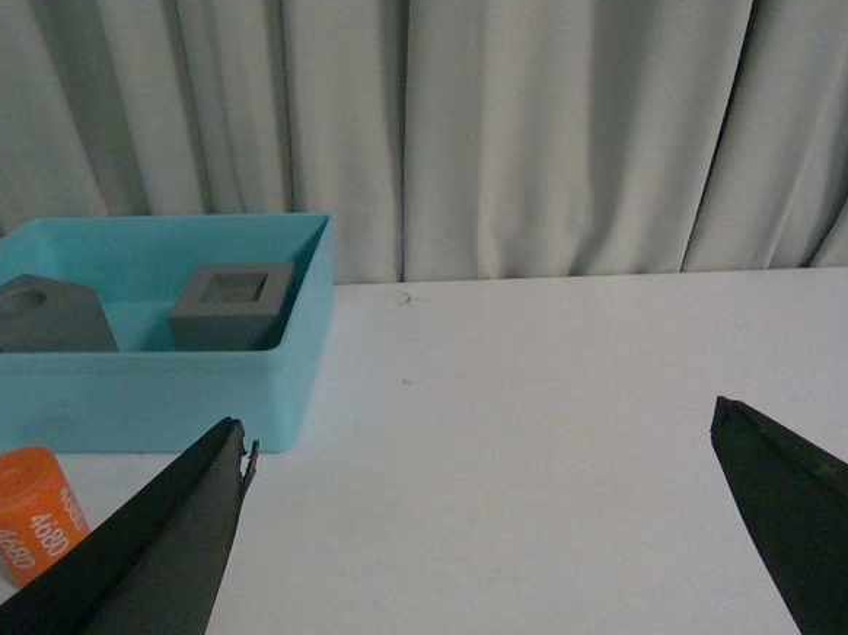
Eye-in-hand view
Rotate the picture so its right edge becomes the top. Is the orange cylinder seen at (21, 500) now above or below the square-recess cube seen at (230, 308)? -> below
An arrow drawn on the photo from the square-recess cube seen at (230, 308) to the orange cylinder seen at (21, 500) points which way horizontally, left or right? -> left
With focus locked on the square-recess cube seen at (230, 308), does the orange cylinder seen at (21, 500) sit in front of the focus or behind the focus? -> in front of the focus
